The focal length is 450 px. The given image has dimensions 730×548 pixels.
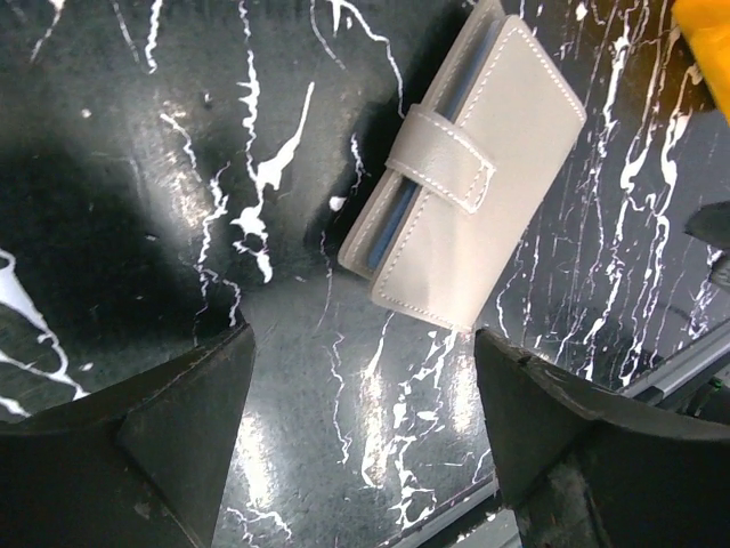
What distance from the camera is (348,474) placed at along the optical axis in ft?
0.684

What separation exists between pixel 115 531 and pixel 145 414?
1.8cm

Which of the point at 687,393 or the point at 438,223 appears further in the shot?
the point at 687,393

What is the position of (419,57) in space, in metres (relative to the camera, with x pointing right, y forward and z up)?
(0.018, 0.152, 0.076)

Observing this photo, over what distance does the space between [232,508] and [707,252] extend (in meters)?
0.387

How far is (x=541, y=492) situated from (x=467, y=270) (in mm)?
95

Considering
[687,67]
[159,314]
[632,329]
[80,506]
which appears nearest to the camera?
[80,506]

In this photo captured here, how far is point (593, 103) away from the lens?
0.211 metres

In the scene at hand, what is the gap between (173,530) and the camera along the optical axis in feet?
0.293

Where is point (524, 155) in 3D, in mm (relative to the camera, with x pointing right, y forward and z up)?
(60, 168, 46)

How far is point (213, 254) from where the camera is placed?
137 mm

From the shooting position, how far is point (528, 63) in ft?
0.496

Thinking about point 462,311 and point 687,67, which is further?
point 687,67

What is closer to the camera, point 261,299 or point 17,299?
point 17,299

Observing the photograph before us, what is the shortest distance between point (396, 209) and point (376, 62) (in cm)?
4.8

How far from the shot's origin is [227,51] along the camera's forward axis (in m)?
0.120

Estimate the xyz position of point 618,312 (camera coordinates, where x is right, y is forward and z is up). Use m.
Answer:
(0.173, 0.303, -0.023)

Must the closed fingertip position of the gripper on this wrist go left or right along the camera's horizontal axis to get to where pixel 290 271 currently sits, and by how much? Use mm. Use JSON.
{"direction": "left", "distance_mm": 24}

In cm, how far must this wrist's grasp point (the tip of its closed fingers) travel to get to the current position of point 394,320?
4.2

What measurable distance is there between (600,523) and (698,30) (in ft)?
0.756

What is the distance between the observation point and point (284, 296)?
15.6cm

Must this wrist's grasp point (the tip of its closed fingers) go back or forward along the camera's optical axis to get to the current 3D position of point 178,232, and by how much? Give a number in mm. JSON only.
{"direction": "back", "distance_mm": 20}

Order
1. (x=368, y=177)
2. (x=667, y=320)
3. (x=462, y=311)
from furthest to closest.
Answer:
(x=667, y=320) → (x=462, y=311) → (x=368, y=177)

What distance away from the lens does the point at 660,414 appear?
0.256ft

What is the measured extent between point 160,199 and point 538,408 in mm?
111

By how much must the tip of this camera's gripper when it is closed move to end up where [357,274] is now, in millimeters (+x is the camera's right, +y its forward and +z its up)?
(-2, 21, 21)

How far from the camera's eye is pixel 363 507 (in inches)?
8.80
